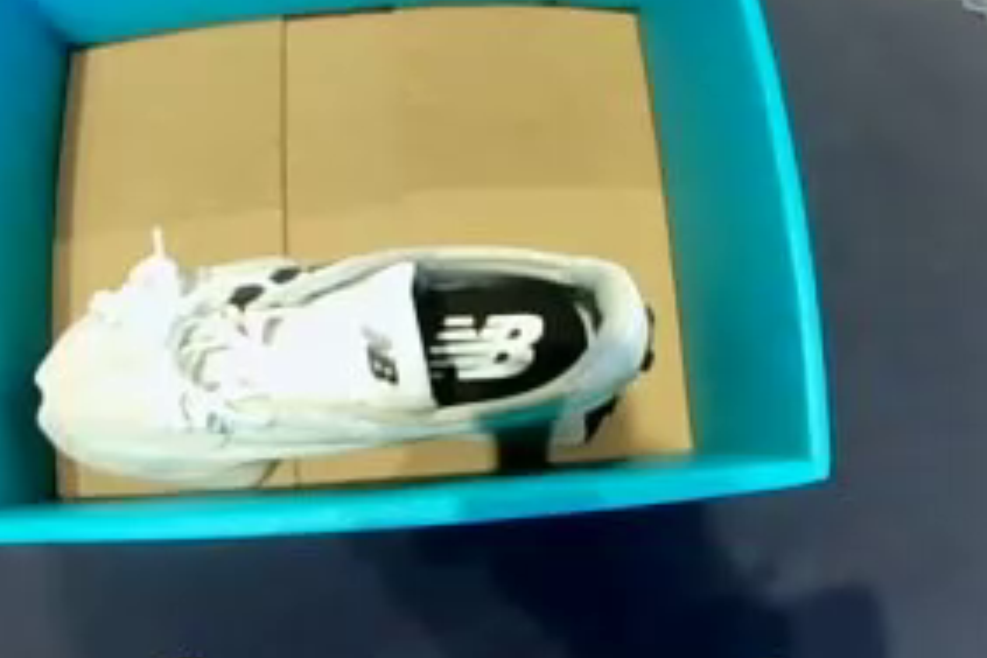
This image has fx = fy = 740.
How wide is the white tongue seen at <348, 348>, for grasping purposes, in centimeters?
4.4 cm

How far back from the lens is the white tongue seen at <348, 348>, in centimeters?
27.2 cm

Can you see whether the shoe seen at <208, 376> or the black insole seen at <505, 337> is farther from the camera?
the black insole

Estimate how far the shoe seen at <208, 376> lies from the black insole seen at <505, 337> in the physical scene. (in centimeters)
13.3 cm

